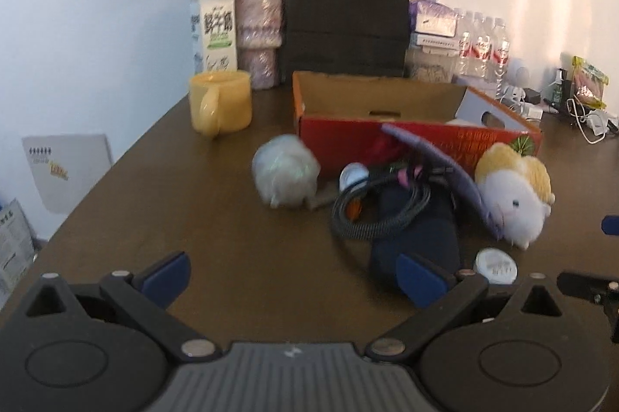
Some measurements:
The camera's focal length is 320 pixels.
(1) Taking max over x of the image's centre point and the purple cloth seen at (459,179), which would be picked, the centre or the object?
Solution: the object
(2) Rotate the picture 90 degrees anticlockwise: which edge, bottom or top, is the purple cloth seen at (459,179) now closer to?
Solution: top
